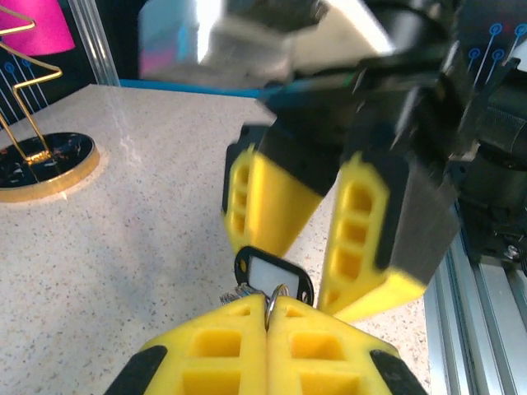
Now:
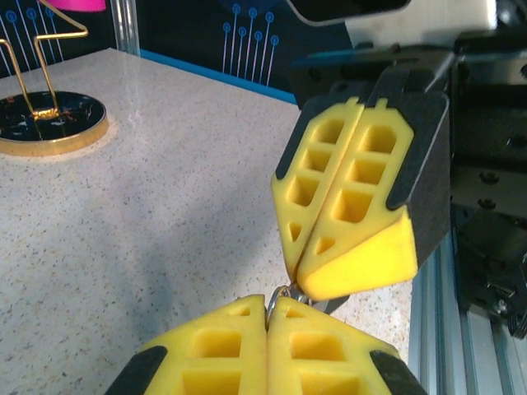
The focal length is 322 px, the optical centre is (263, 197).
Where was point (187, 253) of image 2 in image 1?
[192, 261]
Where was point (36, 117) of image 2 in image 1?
[30, 162]
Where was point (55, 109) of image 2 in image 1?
[46, 151]
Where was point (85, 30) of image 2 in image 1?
[58, 71]
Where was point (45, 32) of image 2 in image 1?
[25, 81]
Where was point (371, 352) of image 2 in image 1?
on the gripper
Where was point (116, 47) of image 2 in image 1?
[96, 82]
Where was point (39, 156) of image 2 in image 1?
[38, 198]
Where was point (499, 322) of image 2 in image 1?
[513, 268]
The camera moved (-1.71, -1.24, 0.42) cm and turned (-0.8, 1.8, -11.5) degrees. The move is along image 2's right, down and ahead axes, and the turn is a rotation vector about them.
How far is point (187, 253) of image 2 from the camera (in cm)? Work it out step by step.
Match in image 1: (192, 261)
Lens distortion: small
With the camera's turn undone = (192, 261) rotated by (0.8, -1.8, 11.5) degrees = (171, 240)
Disparity in x = 171 - 187 = -16 px
Pixels from centre = 171 - 263 = -92 px
Depth = (focal length * move right - pixels from centre * move ahead) / disparity = (322 * (-1.71) - (-92) * 0.42) / (-16) = (-550.62 - (-38.64)) / (-16) = -511.98 / (-16) = 32.0 cm
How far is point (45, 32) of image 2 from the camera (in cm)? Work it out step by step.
Match in image 1: (25, 81)
Lens distortion: small
With the camera's turn undone = (25, 81) rotated by (0.8, -1.8, 11.5) degrees = (37, 26)
Disparity in x = 37 - 45 = -8 px, too small to triangulate
Depth ≈ 59.5 cm
